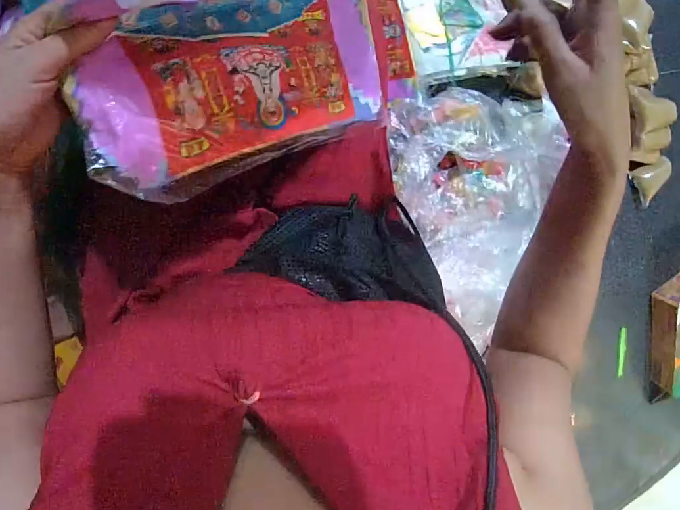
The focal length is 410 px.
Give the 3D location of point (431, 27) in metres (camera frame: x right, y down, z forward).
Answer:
(0.181, -0.427, 0.660)

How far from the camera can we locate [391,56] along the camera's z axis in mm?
657

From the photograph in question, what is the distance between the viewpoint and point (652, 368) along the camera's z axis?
99.0 centimetres

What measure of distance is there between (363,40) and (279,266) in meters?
0.225

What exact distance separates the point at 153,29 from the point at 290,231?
0.660 feet

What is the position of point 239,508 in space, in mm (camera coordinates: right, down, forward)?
(-38, 99, 133)

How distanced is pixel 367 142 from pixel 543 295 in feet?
0.659

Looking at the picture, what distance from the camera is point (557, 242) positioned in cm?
28.0

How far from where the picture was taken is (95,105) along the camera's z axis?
7.11 inches

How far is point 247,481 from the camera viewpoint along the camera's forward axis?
0.145 metres

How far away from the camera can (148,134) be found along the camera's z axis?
0.655ft

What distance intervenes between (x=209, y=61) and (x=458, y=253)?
0.418 metres

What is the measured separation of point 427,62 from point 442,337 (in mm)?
610

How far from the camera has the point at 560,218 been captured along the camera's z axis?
0.901 feet

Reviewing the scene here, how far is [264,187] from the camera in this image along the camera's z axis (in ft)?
1.189

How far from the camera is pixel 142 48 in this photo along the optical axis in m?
0.200

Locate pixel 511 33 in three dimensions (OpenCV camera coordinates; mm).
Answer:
(116, -147, 221)
